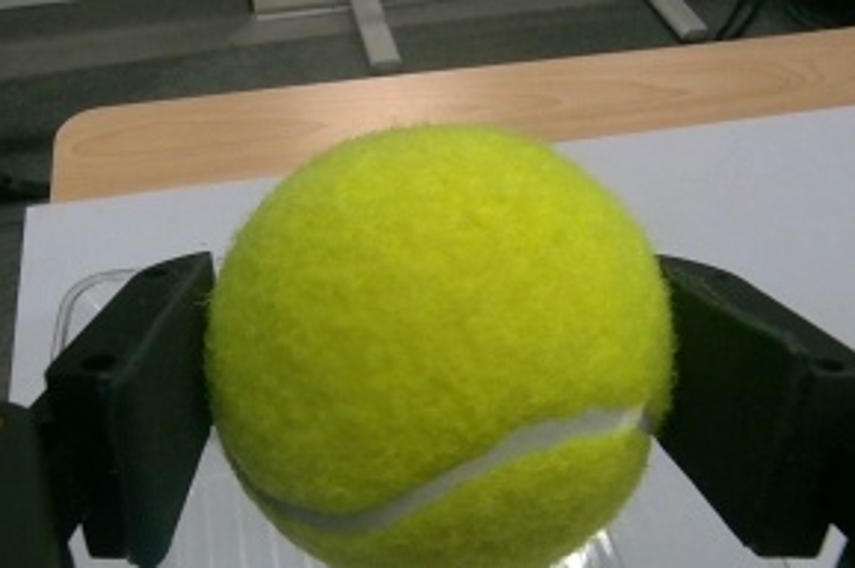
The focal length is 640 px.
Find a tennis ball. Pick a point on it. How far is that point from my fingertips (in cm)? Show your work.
Where the fingertips would meet: pixel (415, 327), depth ~ 10.8 cm
Tennis ball: pixel (436, 341), depth ~ 7.5 cm
Ahead = object depth - fingertip depth = 7.5 - 10.8 = -3.3 cm
Right of the fingertips ~ 0.1 cm
Down from the fingertips ~ 0.3 cm
Straight-line distance = sqrt(ahead**2 + right**2 + down**2) = sqrt((-3.3)**2 + 0.1**2 + 0.3**2) = 3.3 cm
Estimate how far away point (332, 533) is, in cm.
8.6
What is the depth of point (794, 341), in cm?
7.9
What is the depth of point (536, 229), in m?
0.080
